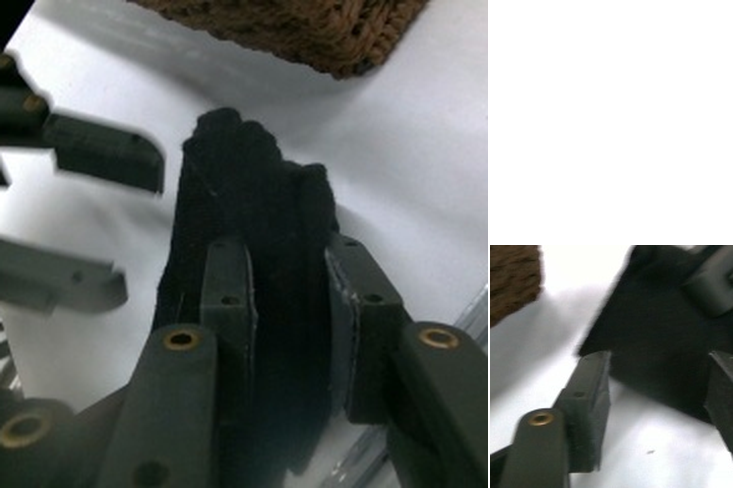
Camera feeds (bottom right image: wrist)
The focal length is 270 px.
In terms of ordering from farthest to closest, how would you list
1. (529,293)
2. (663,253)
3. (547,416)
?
(529,293)
(663,253)
(547,416)

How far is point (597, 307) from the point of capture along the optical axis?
15.5 cm

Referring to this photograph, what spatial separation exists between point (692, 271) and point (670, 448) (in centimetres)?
8.3

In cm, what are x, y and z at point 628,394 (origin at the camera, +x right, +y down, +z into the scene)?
(0.9, 1.4, 13.7)

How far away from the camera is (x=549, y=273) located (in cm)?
15.9

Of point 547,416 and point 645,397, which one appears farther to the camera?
point 645,397

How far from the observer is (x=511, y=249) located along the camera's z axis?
112 millimetres

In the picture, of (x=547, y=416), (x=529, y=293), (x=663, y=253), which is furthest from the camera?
(x=529, y=293)

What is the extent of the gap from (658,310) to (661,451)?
0.217ft

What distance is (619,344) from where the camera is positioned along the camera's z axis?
0.12 meters

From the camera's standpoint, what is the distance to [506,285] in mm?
126

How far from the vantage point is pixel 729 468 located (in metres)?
0.13

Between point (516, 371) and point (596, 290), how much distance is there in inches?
2.56

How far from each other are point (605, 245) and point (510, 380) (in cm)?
10.5

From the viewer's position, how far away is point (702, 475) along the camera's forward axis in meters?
0.13

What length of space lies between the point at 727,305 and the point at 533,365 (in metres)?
0.10

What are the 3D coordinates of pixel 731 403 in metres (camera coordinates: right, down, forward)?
(0.035, 0.011, 0.077)

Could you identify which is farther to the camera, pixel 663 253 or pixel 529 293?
pixel 529 293

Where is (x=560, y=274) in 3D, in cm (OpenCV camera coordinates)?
(-3.0, -5.5, 16.0)

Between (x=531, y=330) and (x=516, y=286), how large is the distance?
2.3 cm

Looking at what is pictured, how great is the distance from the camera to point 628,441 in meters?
0.13

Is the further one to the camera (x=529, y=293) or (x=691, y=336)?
(x=529, y=293)

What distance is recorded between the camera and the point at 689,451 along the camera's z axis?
0.13 m
